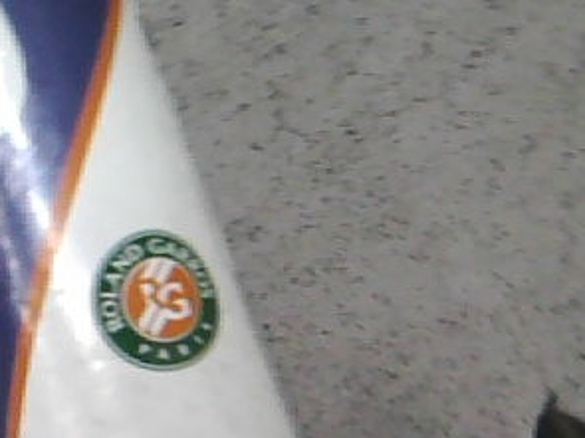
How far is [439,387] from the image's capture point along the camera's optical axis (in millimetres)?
299

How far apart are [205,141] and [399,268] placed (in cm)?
7.1

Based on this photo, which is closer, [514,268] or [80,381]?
[80,381]

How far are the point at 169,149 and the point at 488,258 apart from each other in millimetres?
141

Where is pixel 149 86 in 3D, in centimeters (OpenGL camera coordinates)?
(-3.1, 2.9, -20.8)

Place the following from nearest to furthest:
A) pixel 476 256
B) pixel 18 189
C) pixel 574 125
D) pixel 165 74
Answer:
pixel 18 189, pixel 165 74, pixel 476 256, pixel 574 125

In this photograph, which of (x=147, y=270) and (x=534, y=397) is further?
(x=534, y=397)

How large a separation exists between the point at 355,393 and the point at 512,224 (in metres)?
0.078

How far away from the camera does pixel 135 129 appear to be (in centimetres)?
19.9

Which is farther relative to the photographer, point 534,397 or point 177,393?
point 534,397

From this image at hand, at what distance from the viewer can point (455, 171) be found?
31.9 cm

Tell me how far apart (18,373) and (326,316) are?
12.4 cm

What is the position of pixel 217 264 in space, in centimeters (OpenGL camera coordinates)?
(-1.6, -1.0, -20.8)

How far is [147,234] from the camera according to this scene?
0.637ft

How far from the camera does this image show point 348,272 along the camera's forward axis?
29.7 cm

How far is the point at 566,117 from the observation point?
0.339 meters

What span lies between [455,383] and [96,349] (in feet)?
0.476

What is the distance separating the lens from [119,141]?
0.195 meters

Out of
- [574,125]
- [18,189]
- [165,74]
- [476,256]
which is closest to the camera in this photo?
[18,189]

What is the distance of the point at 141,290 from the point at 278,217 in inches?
4.19

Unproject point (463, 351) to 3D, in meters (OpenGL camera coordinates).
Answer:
(0.051, -0.040, -0.304)

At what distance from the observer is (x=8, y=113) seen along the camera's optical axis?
18.5 cm

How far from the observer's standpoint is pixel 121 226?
0.191 m
